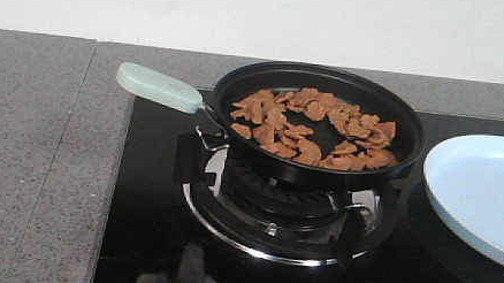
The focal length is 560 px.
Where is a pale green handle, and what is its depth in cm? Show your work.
Pixel: (140, 81)
Opposite edges: (118, 72), (202, 105)
Apparent size = √((202 - 118)² + (105 - 72)²) = 90 px
Real size ≈ 6.5 cm
Depth = focal length × real size / apparent size = 560 × 6.5 / 90 = 40.4 cm
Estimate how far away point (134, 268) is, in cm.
41.1
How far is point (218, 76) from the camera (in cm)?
65.5
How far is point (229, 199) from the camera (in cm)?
46.1
